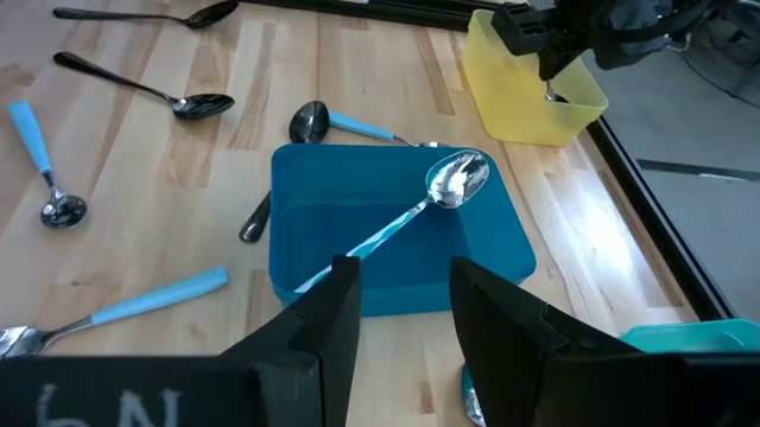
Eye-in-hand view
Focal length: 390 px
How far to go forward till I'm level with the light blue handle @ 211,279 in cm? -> 15.0 centimeters
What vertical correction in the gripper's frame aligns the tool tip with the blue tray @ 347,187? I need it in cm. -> down: 4.4 centimeters
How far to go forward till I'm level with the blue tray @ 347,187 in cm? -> 23.1 centimeters
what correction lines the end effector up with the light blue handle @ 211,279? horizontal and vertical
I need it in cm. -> left: 13.2 centimeters, then down: 8.9 centimeters
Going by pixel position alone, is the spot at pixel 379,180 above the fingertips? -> yes
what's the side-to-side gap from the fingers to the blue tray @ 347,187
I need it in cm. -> left: 3.8 centimeters
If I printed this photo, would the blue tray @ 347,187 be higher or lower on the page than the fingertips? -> higher
